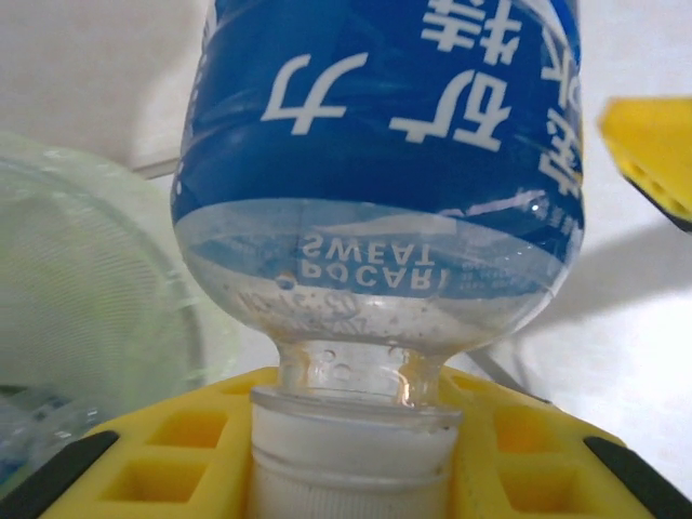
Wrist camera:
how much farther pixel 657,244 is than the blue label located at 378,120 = 48.0 centimeters
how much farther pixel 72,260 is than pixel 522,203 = 20.7 centimeters
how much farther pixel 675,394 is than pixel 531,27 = 53.2 centimeters
